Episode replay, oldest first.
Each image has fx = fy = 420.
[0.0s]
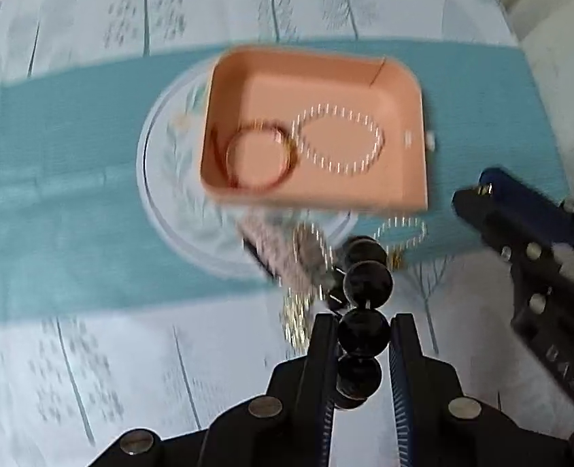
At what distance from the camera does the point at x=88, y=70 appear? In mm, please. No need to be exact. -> 350
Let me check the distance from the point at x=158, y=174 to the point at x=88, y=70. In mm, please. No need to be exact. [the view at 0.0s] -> 134
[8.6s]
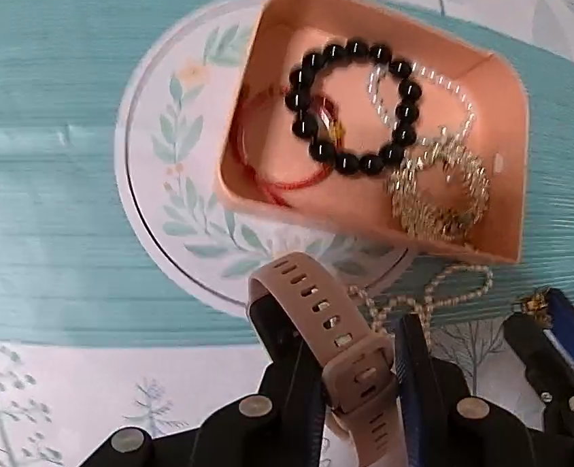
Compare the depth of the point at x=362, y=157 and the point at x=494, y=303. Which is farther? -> point at x=494, y=303
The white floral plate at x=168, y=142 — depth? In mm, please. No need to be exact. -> 224
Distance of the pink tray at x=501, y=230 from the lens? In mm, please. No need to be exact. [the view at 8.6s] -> 235
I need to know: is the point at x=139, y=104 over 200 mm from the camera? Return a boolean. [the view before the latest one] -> True
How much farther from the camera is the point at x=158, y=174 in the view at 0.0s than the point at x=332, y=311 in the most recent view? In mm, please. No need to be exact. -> 245
